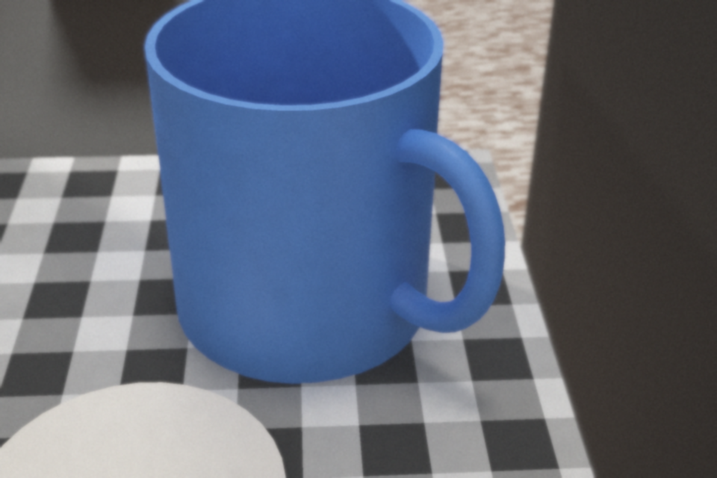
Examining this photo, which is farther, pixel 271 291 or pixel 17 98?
pixel 17 98

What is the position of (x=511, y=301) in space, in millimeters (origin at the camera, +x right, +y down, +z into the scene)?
(56, 23, 368)

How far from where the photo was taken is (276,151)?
28.0 cm

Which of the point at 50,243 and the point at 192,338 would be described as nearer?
the point at 192,338

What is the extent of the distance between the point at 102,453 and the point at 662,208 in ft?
1.983

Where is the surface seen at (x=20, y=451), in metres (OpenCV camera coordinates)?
(-0.101, 0.064, 0.302)

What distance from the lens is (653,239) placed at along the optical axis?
828 mm

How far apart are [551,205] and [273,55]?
2.435 ft

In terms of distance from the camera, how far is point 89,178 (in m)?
0.431

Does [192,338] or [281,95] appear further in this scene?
[281,95]

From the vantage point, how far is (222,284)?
1.033 ft

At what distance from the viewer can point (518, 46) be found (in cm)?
235.8

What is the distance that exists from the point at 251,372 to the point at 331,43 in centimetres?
11.8

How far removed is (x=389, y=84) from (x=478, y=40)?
2.091m

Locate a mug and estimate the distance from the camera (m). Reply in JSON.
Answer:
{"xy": [310, 184], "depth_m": 0.286}

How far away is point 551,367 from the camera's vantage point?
0.340 meters

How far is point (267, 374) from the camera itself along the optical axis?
33.1cm

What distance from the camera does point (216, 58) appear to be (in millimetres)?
346
